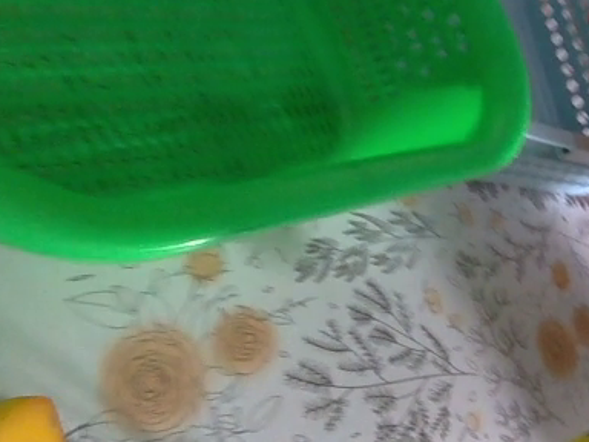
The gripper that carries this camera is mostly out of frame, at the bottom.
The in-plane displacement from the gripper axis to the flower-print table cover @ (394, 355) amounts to 0.022 metres right and 0.130 metres down.
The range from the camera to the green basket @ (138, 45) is 0.277 metres.
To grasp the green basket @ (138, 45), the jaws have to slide left.
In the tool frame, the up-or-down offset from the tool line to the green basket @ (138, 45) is 0.017 metres up.
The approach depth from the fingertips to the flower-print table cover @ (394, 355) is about 0.171 metres.
